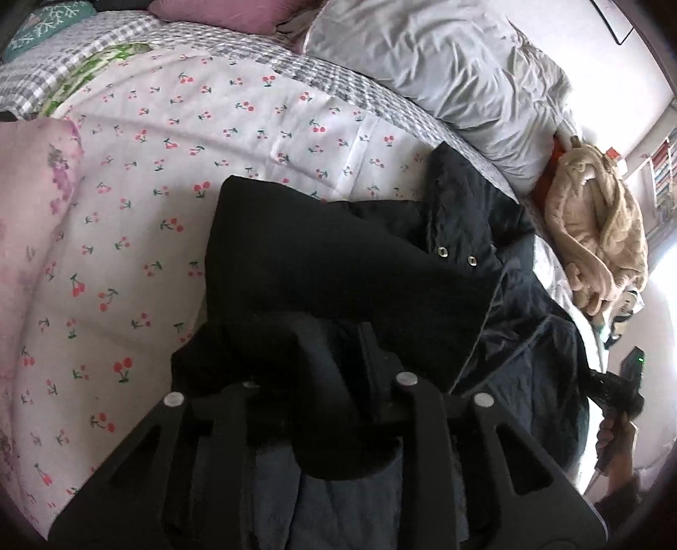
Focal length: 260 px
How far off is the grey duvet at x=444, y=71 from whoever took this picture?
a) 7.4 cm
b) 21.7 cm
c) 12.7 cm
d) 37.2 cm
d
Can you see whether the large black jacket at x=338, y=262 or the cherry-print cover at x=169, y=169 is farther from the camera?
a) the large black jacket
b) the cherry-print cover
b
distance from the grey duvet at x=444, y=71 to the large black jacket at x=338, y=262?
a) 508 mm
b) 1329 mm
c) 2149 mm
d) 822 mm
a
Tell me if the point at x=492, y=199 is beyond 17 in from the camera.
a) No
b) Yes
a
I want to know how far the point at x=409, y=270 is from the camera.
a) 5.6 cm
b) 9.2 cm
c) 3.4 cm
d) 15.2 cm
d
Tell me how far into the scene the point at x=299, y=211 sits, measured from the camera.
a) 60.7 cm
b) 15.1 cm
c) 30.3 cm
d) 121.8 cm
b
